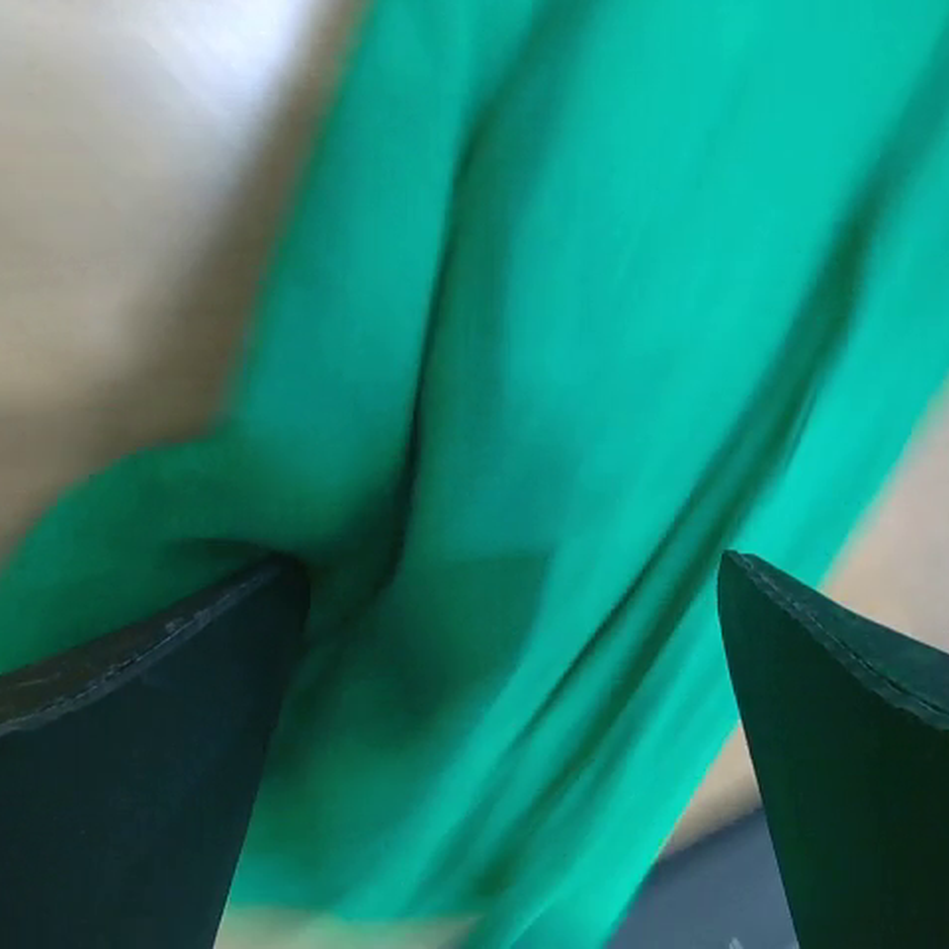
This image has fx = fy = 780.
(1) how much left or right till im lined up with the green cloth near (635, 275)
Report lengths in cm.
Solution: 2.7 cm to the right
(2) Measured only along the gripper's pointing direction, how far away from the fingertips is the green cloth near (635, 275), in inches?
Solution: 2.3 in
